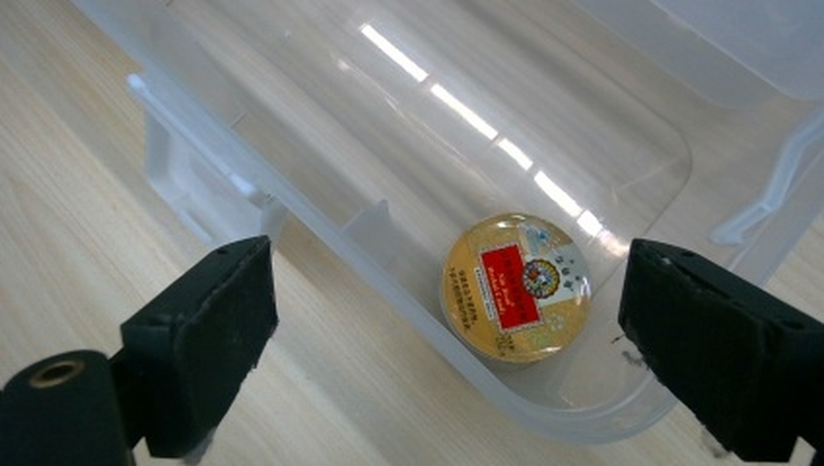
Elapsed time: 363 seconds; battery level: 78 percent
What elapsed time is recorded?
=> The recorded elapsed time is 363 seconds.
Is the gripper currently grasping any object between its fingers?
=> No, the gripper's fingers are open and do not appear to be grasping anything.
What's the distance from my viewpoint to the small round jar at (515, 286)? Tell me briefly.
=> Approximately 19.4 centimetres.
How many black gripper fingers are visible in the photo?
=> Two black gripper fingers are visible.
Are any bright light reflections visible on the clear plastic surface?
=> Yes, a line of bright white reflections is visible on the clear plastic.
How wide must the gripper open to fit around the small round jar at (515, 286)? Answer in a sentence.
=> That'd be about 6.8 centimetres.
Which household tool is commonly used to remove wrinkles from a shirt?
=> A clothes iron
